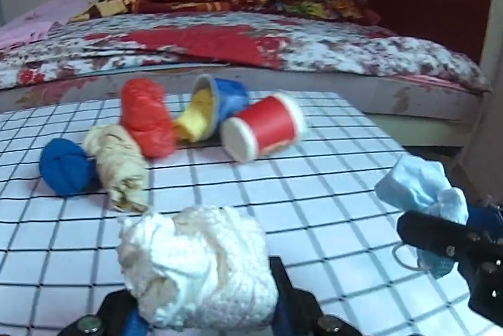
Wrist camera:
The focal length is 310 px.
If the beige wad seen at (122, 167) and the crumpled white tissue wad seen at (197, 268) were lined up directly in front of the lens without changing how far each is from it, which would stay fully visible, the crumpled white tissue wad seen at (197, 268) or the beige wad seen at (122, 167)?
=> The crumpled white tissue wad.
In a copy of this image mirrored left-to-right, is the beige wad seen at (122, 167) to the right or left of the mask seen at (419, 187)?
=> Right.
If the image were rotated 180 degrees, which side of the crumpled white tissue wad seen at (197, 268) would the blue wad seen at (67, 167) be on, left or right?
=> Right.
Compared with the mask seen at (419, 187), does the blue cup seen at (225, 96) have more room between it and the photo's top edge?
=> No.
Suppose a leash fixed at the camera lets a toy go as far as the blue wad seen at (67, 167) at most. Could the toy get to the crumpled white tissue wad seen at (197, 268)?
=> Yes.
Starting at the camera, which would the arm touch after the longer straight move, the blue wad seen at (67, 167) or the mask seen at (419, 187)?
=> The blue wad.
